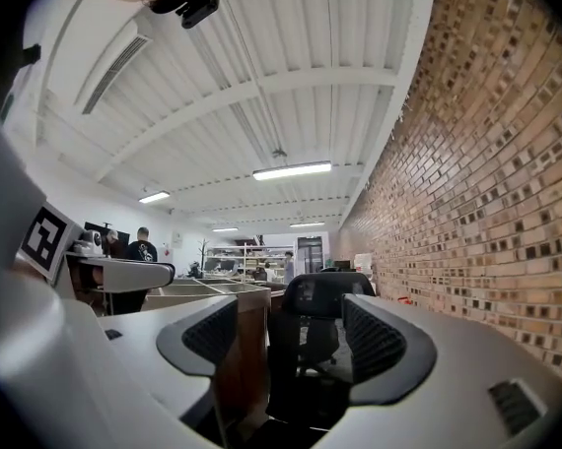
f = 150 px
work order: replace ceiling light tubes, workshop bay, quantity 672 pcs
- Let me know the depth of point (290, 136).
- 1.99 m
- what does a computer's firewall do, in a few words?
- filters network traffic
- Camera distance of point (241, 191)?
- 3.74 m
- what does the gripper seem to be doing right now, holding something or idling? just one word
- idling
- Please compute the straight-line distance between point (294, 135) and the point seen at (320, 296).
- 2.16 m
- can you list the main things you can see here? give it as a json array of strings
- ["office chair", "people", "ceiling lights", "shelves", "wall", "desk", "black and white square marker", "gripper fingers"]
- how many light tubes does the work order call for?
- 672 pcs
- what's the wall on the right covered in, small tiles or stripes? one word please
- tiles
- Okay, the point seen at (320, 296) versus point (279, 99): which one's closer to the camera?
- The point seen at (320, 296)
